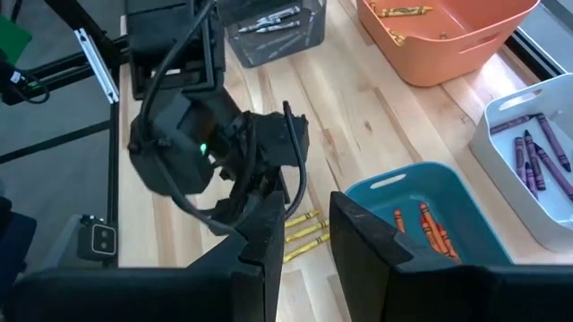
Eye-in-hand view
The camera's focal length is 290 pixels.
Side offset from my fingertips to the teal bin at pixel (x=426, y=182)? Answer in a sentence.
Centering the tool tip on the teal bin at pixel (x=426, y=182) calls for a sideways translation of 174 mm to the right.
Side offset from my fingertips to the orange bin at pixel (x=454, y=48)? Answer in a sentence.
Centering the tool tip on the orange bin at pixel (x=454, y=48) calls for a sideways translation of 222 mm to the right.
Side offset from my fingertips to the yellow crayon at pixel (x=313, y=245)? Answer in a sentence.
Centering the tool tip on the yellow crayon at pixel (x=313, y=245) calls for a sideways translation of 31 mm to the right.
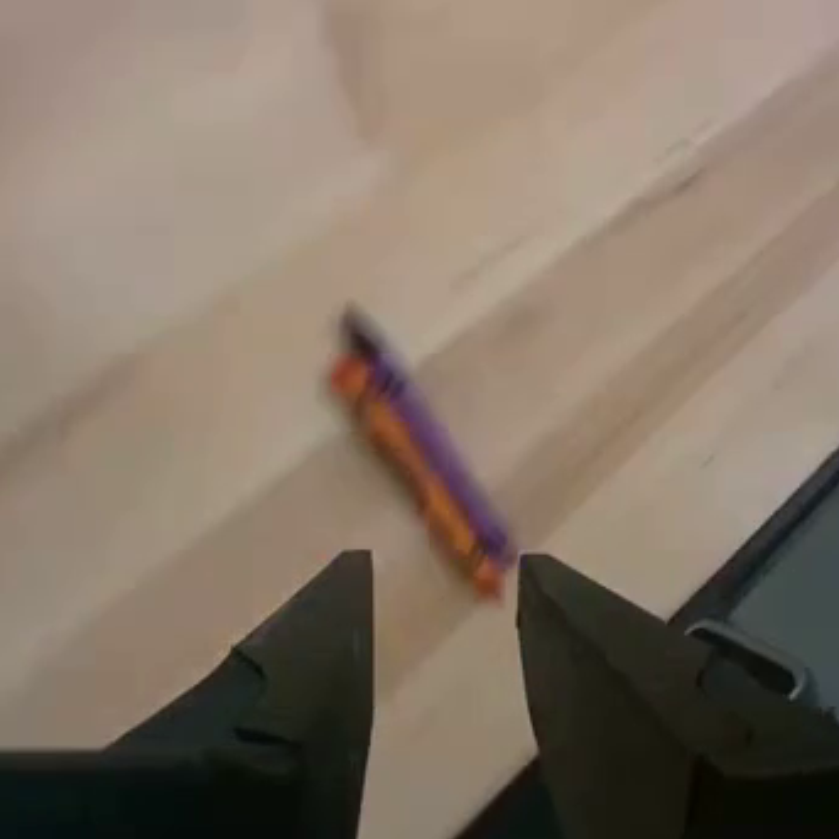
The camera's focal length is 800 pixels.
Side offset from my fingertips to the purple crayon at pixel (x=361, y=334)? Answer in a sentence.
Centering the tool tip on the purple crayon at pixel (x=361, y=334) calls for a sideways translation of 15 mm to the left.
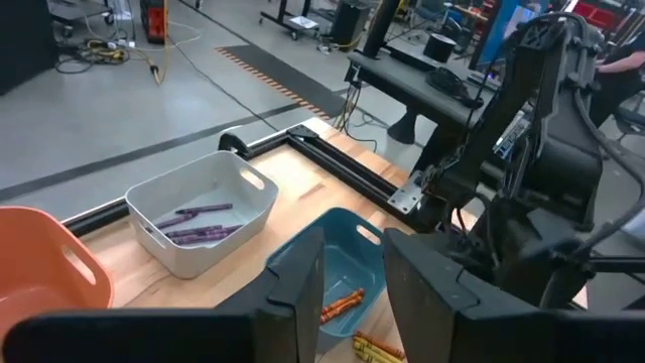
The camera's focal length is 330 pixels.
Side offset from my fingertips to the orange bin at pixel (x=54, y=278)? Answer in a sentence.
Centering the tool tip on the orange bin at pixel (x=54, y=278) calls for a sideways translation of 329 mm to the left.
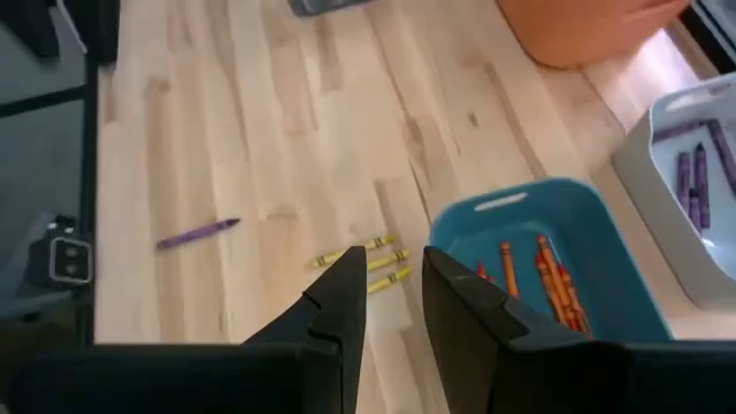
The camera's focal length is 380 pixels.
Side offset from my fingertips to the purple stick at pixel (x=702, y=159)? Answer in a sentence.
Centering the tool tip on the purple stick at pixel (x=702, y=159) calls for a sideways translation of 329 mm to the right.
